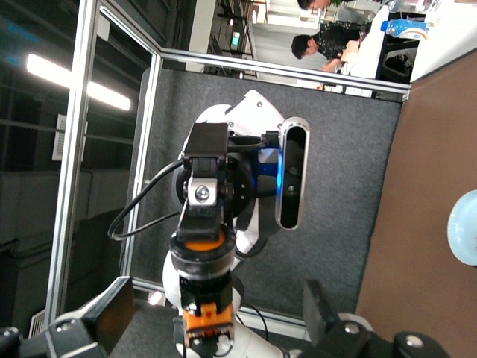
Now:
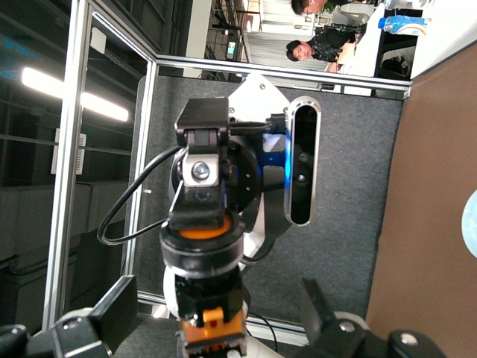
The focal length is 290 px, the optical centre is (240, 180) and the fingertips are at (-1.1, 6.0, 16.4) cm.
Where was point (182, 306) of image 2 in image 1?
[185, 300]
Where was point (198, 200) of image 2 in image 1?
[200, 215]
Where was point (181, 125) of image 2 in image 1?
[187, 153]
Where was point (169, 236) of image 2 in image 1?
[176, 247]
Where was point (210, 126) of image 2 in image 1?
[211, 155]
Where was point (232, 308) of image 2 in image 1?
[224, 303]
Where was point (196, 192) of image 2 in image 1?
[198, 209]
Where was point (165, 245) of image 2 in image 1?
[173, 253]
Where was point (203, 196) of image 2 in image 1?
[203, 212]
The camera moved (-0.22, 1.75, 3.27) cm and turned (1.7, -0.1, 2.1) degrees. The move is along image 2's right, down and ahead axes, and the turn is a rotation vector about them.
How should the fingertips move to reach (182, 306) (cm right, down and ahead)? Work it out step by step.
Same point in image 1: (185, 300)
Lens distortion: small
Without the rotation = (185, 300) rotated by (-1.7, 0.1, -2.1) degrees = (189, 312)
Parallax in x = 189 - 182 = 7 px, too small to triangulate
Depth ≈ 20.6 cm
Right of the camera = (x - centre x) * depth / focal length = (182 - 240) * 20.6 / 290 = -4.1 cm
Down from the camera = (y - centre y) * depth / focal length = (306 - 180) * 20.6 / 290 = 9.0 cm
From the fingertips = (right, down, depth) - fingertips = (-4.1, 9.0, 20.6) - (-1.1, 6.0, 16.4) = (-3.0, 3.0, 4.2) cm
Would the fingertips close on that exact spot? no
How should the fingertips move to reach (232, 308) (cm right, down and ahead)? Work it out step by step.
Same point in image 1: (224, 303)
Lens distortion: small
Without the rotation = (224, 303) rotated by (-1.7, 0.1, -2.1) degrees = (229, 314)
Parallax in y = 314 - 308 = 6 px, too small to triangulate
Depth ≈ 20.7 cm
Right of the camera = (x - centre x) * depth / focal length = (232 - 240) * 20.7 / 290 = -0.6 cm
Down from the camera = (y - centre y) * depth / focal length = (308 - 180) * 20.7 / 290 = 9.1 cm
From the fingertips = (right, down, depth) - fingertips = (-0.6, 9.1, 20.7) - (-1.1, 6.0, 16.4) = (0.5, 3.1, 4.3) cm
Would the fingertips close on that exact spot? no
